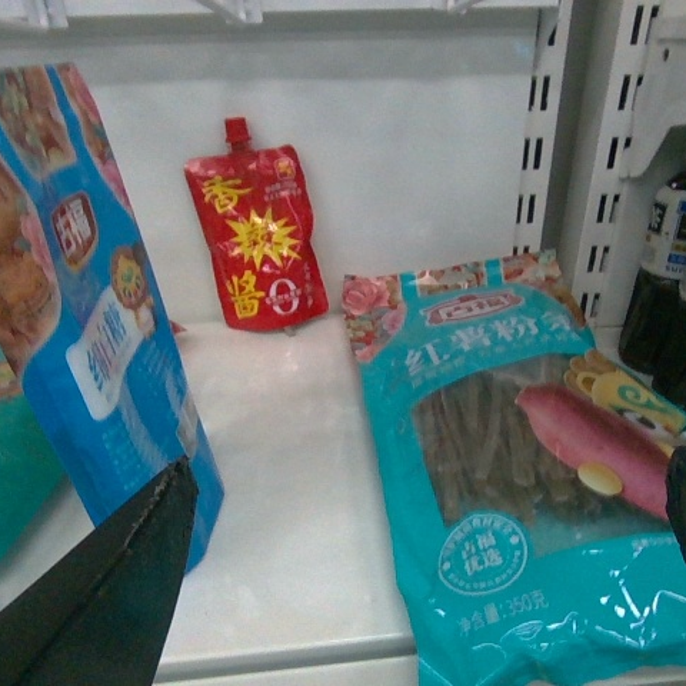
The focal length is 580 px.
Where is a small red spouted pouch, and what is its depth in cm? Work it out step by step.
Position in the image: (253, 206)
Edge pixels: (228, 119), (287, 328)
Size in the image = √((287 − 228)² + (328 − 119)²) = 217 px
Actual size ≈ 17.5 cm
Distance = focal length × actual size ÷ size in the image = 580 × 17.5 ÷ 217 = 46.8 cm
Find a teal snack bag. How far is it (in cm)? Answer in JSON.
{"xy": [12, 170], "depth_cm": 19.3}
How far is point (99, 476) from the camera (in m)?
0.230
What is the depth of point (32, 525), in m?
0.319
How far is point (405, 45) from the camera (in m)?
0.443
